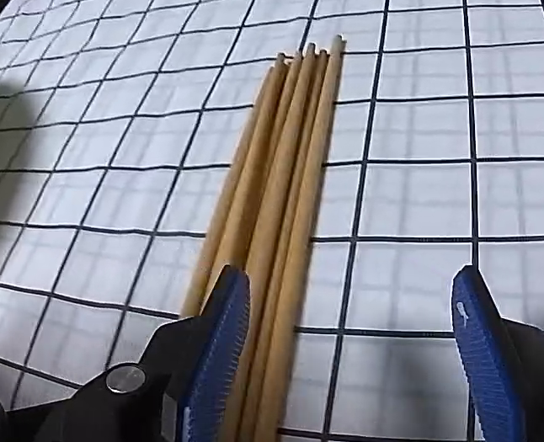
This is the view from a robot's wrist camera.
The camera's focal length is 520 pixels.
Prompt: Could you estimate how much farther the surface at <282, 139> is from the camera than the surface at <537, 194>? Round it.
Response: 6cm

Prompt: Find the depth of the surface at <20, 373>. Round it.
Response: 21cm

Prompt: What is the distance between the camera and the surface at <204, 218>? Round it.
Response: 23cm

